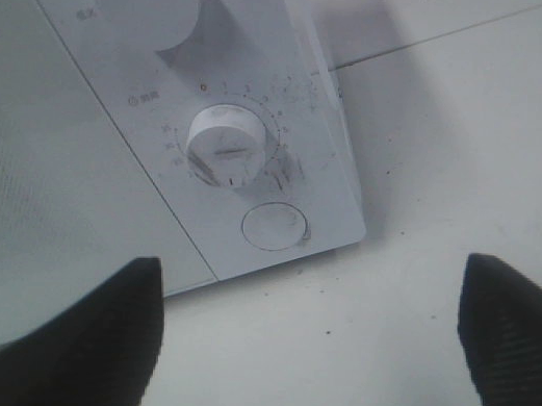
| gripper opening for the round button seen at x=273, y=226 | 4 centimeters. |
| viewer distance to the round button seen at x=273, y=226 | 28 centimeters. |
